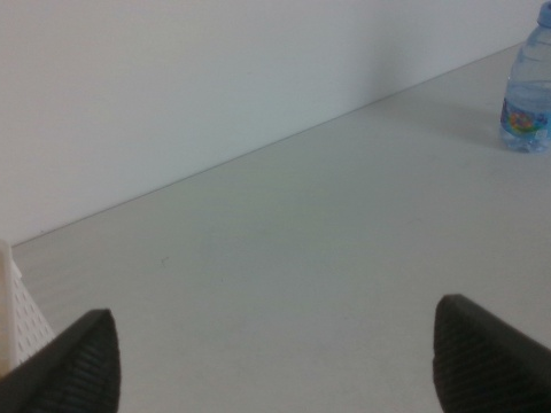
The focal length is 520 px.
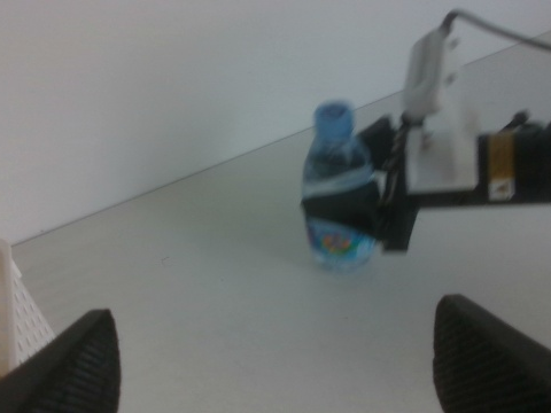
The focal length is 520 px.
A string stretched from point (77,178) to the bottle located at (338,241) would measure 33.1 cm.
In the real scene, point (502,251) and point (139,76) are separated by 41.2 cm, point to point.
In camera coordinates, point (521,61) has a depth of 72.5 cm.
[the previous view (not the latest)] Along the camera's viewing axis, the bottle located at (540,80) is 54.7 cm out.
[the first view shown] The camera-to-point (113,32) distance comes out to 51.8 cm.
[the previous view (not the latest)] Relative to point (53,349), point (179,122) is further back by 52.0 cm.
